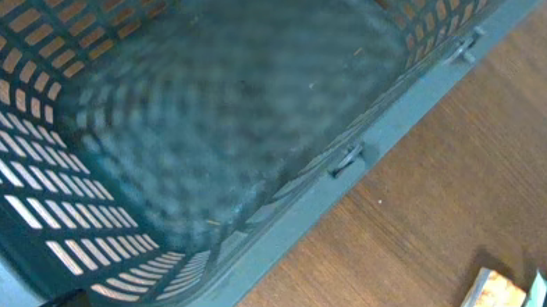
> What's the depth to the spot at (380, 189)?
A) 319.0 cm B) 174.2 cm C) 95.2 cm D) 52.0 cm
D
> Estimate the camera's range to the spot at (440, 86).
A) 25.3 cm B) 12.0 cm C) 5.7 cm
A
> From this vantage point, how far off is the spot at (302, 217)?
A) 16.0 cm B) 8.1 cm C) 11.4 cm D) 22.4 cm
D
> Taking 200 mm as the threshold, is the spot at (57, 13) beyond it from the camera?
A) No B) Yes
B
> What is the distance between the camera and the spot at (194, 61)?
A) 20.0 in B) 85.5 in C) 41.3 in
A
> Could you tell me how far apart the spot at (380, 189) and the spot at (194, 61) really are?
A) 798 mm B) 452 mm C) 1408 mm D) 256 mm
D
